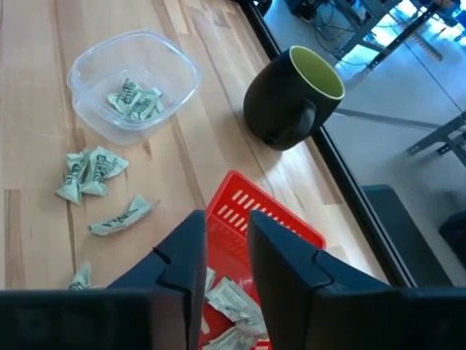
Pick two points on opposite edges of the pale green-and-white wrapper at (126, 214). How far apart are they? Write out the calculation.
Actual span ≈ 5.3 cm
Opposite edges: (96, 234), (147, 202)
Span in the image = √((147 - 96)² + (234 - 202)²) = 60 px
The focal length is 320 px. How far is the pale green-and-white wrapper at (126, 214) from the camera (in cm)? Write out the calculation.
Distance = focal length · actual span / span in the image = 320 · 5.3 / 60 = 28.3 cm
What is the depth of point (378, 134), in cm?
262.6
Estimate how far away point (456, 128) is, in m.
2.55
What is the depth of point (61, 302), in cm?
3.5
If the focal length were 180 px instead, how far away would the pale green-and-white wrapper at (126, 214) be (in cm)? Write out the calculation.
Distance = focal length · actual span / span in the image = 180 · 5.3 / 60 = 15.9 cm
